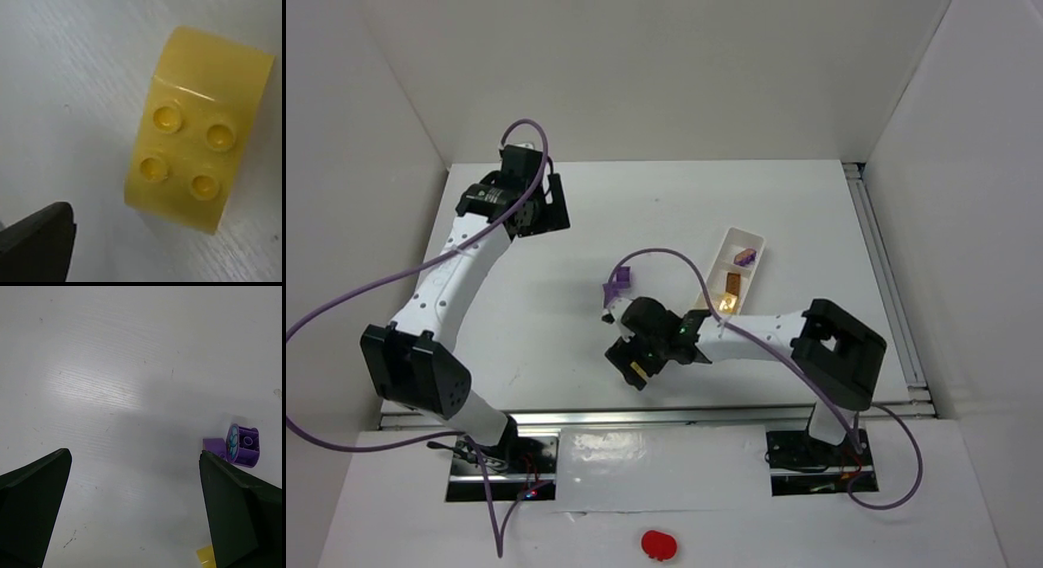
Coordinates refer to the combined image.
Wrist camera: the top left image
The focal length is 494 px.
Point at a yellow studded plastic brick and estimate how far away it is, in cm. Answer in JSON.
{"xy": [197, 149], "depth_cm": 14.2}
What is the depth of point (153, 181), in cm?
14.5
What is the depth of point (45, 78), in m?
0.17
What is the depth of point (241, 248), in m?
0.17
